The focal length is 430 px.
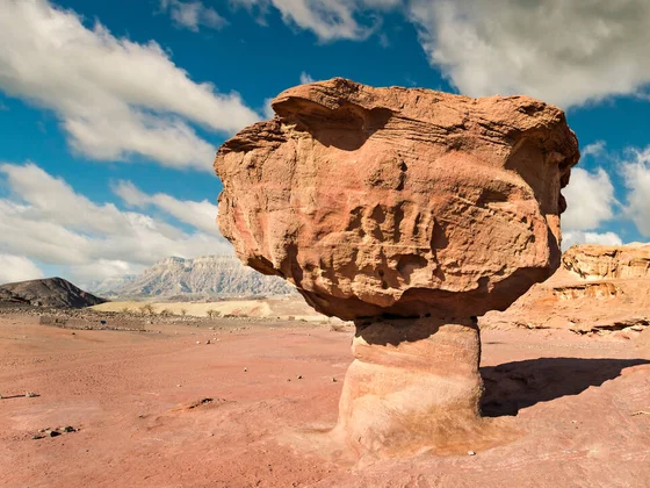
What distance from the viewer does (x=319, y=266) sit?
6.71 meters

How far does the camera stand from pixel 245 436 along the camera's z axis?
7349mm

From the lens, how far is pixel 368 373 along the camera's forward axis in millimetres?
7161

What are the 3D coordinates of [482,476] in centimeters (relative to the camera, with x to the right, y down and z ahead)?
(181, 267, 492)

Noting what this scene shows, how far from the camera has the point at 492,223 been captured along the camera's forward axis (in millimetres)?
6738

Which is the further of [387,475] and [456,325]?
[456,325]

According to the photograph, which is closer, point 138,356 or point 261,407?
point 261,407

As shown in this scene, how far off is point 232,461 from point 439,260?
426 centimetres

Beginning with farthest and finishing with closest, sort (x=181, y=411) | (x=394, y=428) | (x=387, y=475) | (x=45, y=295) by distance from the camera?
1. (x=45, y=295)
2. (x=181, y=411)
3. (x=394, y=428)
4. (x=387, y=475)

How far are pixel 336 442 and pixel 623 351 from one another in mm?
11343

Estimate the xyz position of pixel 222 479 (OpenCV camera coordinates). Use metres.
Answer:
(-1.34, 3.07, 5.59)

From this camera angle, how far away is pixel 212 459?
20.6 feet

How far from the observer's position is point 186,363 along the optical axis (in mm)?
16251

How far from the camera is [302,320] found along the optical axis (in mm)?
48003

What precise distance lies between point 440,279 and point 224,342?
19201 mm

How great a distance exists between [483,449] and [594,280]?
61.9ft

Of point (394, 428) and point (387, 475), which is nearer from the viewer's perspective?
point (387, 475)

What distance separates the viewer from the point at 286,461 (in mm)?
6189

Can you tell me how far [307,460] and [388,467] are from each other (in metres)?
1.34

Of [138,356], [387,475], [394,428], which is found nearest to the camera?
[387,475]

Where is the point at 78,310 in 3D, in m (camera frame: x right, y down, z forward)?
(-24.89, 6.72, 43.13)

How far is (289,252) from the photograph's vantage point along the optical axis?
6.83 meters

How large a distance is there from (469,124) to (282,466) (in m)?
5.79
